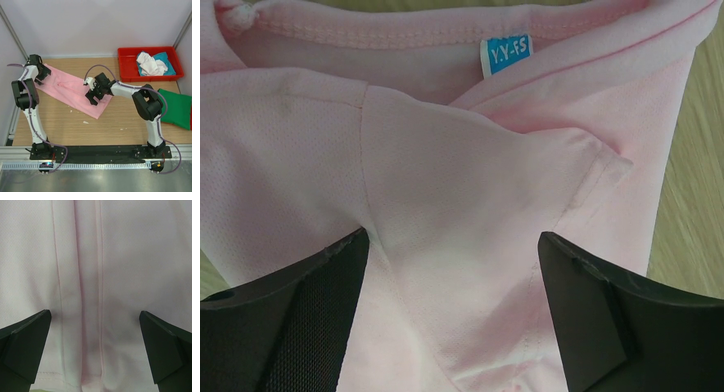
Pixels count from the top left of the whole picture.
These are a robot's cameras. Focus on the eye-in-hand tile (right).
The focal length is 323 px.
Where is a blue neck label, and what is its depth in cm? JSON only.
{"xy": [494, 57], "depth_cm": 13.0}
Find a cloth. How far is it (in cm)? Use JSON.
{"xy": [446, 203], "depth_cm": 14.8}
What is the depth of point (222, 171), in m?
0.11
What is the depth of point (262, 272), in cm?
13.1
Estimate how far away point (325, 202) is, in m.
0.13
